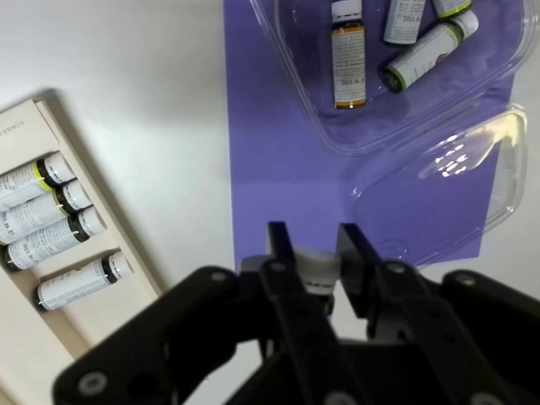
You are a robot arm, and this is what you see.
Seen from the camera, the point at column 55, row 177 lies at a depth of 11.4in.
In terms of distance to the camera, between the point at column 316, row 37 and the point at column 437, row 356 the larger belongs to the point at column 316, row 37.
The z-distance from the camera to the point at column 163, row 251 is 14.1in.
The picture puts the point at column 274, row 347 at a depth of 4.1in.
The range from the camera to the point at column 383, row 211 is 15.8in.
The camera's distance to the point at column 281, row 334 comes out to 3.6in.
